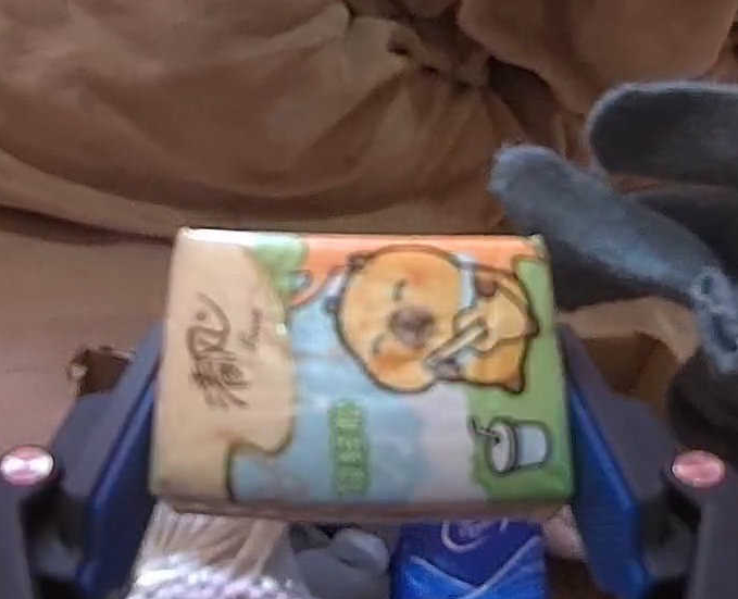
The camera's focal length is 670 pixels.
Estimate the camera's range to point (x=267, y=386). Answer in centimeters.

9 cm

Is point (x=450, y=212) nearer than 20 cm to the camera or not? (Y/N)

N

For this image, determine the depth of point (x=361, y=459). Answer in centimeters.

9 cm

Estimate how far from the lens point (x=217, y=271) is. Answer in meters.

0.10 m

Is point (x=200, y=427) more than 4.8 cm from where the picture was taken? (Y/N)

Y

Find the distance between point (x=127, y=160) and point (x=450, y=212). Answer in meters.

0.21 m

